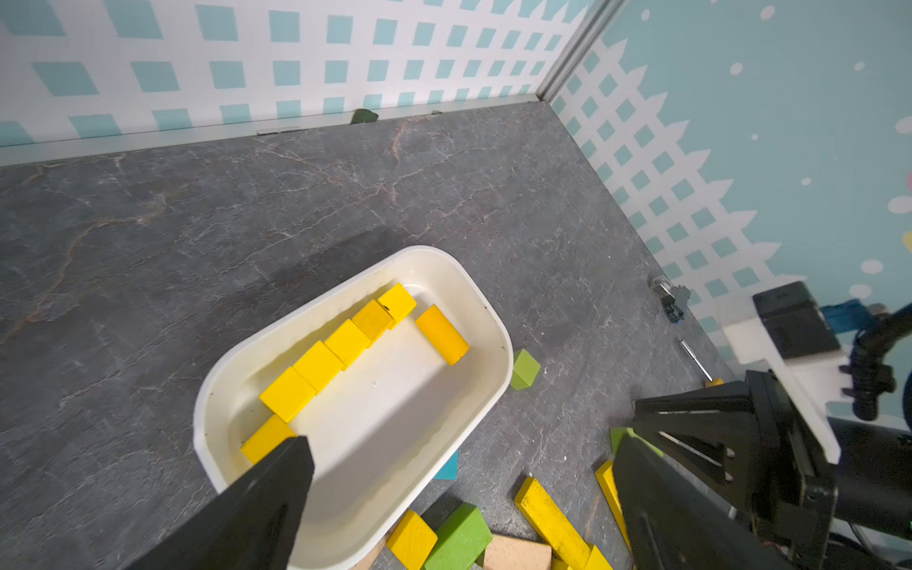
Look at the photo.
which object is farther from the fingertips, the plain tan wooden block seen at (x=520, y=551) or the cube seen at (x=289, y=393)? just the name please.
=> plain tan wooden block
Does steering the gripper right carry it away from the white tray seen at (x=391, y=418)?
=> yes
If the gripper moves 4 inches forward, will its fingertips overshoot the white tray seen at (x=391, y=418)?
=> no
